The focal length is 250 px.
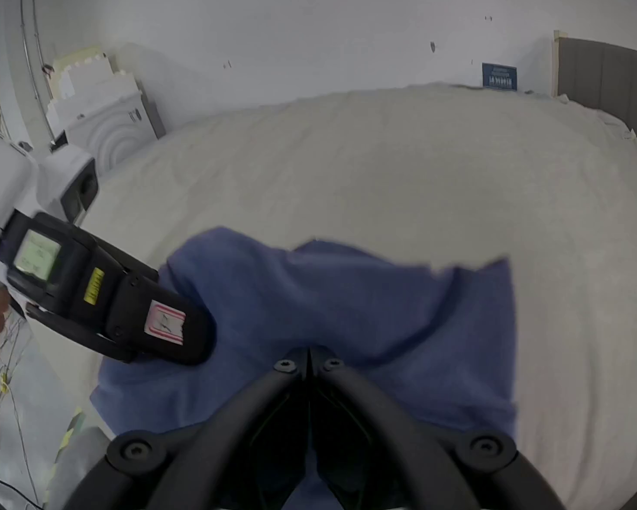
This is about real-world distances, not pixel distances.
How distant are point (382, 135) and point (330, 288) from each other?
0.327m

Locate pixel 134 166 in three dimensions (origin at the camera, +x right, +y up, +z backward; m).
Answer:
(-0.667, 0.313, -0.686)

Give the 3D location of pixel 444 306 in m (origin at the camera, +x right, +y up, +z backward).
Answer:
(0.075, -0.031, -0.132)

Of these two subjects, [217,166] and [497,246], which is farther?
[217,166]

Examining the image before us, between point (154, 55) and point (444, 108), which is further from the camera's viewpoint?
point (154, 55)

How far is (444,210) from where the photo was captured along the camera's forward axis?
214 mm

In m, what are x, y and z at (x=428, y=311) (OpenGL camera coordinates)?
(0.063, -0.033, -0.130)

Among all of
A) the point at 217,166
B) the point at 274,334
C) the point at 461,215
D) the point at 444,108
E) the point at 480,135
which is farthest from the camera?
the point at 444,108

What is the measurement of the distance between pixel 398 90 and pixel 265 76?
655 millimetres

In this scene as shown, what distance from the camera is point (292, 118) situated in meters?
0.570

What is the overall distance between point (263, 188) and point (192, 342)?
227mm

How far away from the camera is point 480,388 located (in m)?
0.103

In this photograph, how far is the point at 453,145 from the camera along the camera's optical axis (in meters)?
0.303

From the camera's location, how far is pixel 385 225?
21.6 centimetres

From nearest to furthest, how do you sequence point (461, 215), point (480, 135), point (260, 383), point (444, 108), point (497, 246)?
point (260, 383) → point (497, 246) → point (461, 215) → point (480, 135) → point (444, 108)

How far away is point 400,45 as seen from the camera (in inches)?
28.91

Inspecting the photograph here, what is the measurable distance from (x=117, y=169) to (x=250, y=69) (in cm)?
78.3

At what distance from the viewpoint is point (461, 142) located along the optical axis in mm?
306

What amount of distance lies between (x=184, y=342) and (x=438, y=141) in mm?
396

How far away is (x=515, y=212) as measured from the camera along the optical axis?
0.192m

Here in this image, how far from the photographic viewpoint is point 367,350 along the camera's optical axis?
0.127 m

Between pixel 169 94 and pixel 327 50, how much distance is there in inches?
39.14

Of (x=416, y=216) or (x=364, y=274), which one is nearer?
(x=364, y=274)
